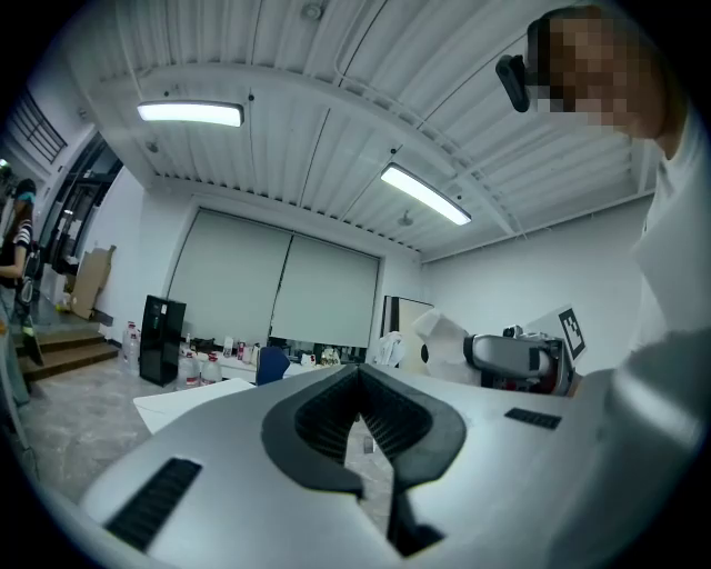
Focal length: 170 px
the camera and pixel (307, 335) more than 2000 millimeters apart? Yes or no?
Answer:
yes
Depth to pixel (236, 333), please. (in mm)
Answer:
around 2268 millimeters
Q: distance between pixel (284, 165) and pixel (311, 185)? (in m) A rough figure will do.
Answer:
around 0.46 meters
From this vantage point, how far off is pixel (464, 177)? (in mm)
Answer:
around 1361 millimeters
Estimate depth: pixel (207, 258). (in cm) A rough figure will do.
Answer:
around 220 centimeters
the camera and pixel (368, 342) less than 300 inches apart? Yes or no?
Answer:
yes
